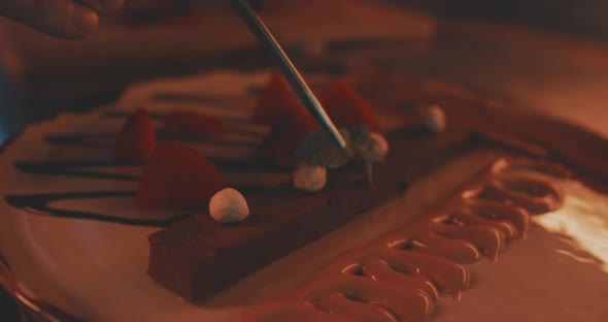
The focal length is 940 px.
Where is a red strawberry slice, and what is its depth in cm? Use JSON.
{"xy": [178, 180], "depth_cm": 33.6}
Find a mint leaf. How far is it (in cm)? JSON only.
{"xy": [324, 150], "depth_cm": 34.1}
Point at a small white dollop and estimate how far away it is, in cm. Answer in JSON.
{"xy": [229, 206], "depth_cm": 30.8}
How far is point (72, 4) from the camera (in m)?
0.298
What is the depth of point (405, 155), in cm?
37.3
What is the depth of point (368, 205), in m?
0.355
